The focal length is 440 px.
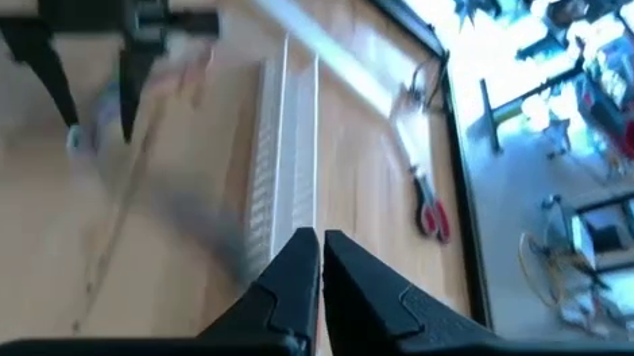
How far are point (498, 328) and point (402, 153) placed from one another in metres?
0.274

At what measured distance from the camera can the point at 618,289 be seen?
3412 millimetres

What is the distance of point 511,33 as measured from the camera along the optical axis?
141.82 inches

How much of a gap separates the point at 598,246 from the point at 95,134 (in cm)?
406.2

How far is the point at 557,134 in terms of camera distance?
3834 millimetres

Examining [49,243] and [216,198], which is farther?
[216,198]

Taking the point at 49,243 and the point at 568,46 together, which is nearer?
the point at 49,243

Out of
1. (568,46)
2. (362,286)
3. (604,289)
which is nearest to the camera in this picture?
(362,286)

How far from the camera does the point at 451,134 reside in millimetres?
775

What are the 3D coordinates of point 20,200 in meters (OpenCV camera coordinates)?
(-0.208, 0.016, 0.290)

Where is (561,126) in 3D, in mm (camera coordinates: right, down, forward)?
(2025, -433, 3803)

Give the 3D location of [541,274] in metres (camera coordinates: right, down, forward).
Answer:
(1.474, 0.637, 3.014)

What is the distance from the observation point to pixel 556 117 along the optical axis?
375.7cm

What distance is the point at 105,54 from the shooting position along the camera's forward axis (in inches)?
14.90

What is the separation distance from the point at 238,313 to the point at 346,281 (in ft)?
0.077

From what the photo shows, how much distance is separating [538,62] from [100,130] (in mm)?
3946

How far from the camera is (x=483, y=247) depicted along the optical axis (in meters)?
0.681

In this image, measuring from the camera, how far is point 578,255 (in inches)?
127.85

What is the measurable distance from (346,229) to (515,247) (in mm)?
2758

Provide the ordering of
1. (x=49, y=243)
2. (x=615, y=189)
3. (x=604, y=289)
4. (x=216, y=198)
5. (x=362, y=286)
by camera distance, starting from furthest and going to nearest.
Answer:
(x=615, y=189) → (x=604, y=289) → (x=216, y=198) → (x=49, y=243) → (x=362, y=286)

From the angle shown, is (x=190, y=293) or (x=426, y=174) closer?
(x=190, y=293)

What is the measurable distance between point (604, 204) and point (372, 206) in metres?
3.882

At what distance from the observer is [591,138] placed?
389.6cm
